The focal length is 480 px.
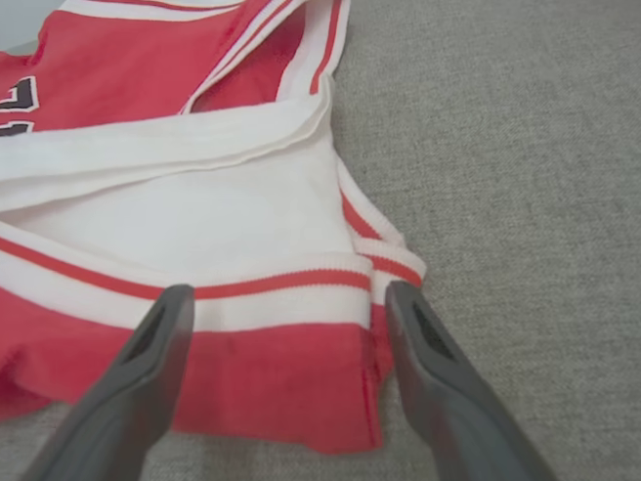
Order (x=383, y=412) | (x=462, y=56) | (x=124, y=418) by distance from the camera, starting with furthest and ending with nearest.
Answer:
(x=462, y=56) → (x=383, y=412) → (x=124, y=418)

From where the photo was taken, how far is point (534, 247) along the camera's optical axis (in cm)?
12.7

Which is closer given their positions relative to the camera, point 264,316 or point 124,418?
point 124,418

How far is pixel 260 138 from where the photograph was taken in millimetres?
159

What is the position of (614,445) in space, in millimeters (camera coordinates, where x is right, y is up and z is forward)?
(60, -42, 94)

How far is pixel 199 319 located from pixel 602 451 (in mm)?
94

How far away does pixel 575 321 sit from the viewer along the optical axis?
0.112 metres

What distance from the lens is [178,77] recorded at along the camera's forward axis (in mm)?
213

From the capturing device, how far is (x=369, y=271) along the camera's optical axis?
0.118 m

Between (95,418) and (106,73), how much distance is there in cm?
19.6

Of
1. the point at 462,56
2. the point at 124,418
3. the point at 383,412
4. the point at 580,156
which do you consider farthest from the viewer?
the point at 462,56

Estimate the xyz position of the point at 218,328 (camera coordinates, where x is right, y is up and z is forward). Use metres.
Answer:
(-0.025, -0.022, 0.117)

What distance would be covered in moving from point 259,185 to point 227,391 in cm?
6.4

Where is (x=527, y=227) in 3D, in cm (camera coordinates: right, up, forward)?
(5.6, 0.3, 13.1)

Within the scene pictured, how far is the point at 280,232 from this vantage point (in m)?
0.132

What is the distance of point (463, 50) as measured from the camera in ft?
0.621

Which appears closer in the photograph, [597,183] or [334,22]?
[597,183]

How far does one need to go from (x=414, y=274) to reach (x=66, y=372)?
0.310ft

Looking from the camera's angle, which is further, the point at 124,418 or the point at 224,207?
the point at 224,207

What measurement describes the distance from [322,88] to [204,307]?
99 millimetres

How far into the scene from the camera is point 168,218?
0.145m

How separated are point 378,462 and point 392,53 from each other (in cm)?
15.8

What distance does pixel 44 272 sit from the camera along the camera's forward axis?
138 millimetres
